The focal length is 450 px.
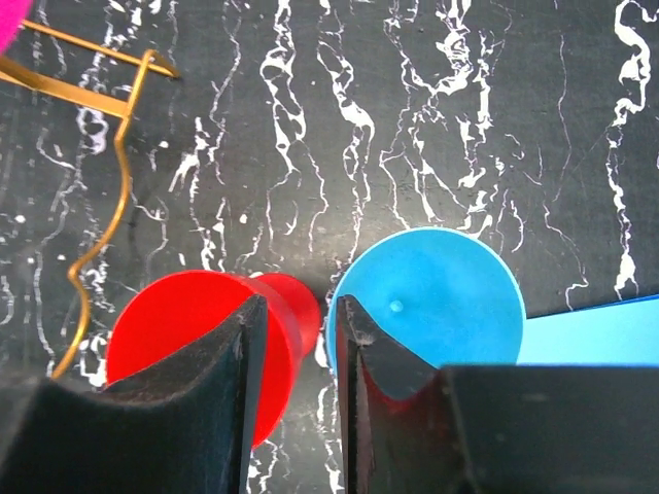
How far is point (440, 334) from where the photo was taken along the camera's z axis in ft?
0.66

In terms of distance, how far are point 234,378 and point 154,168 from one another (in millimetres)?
300

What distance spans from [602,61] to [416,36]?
14.7 cm

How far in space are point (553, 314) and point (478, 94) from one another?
0.593ft

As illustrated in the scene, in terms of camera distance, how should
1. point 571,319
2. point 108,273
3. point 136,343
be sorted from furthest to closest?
1. point 108,273
2. point 571,319
3. point 136,343

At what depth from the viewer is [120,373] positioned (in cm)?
19.4

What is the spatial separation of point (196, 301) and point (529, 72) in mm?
311

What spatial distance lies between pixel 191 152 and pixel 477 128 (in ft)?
0.75

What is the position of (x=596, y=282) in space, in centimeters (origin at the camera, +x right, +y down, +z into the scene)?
(20.6, 2.7, 34.5)

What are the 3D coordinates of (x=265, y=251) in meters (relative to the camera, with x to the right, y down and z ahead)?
(-0.051, 0.004, 0.356)

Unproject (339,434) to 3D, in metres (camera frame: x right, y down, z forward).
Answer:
(0.007, 0.147, 0.347)

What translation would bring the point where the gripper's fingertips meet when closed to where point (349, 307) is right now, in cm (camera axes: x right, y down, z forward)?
(1.6, -0.2, -2.1)

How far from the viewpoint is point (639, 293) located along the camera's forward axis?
1.125ft

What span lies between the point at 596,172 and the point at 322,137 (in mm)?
215

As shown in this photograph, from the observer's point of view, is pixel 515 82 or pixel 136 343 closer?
pixel 136 343

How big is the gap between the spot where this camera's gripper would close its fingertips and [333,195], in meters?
0.22

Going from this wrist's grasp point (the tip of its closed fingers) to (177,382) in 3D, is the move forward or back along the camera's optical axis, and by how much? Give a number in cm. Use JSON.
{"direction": "back", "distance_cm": 7.4}

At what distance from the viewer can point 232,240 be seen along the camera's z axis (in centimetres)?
35.7

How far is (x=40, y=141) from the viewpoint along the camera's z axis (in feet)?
1.21

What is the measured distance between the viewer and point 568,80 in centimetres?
35.2

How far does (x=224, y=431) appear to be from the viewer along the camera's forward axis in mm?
95

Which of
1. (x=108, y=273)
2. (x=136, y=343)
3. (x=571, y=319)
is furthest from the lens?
(x=108, y=273)

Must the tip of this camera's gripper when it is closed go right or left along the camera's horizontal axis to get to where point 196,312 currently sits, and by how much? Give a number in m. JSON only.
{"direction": "left", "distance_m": 0.052}

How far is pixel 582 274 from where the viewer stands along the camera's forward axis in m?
0.34

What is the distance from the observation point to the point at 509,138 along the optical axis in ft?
1.16

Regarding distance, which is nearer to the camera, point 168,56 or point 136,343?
point 136,343
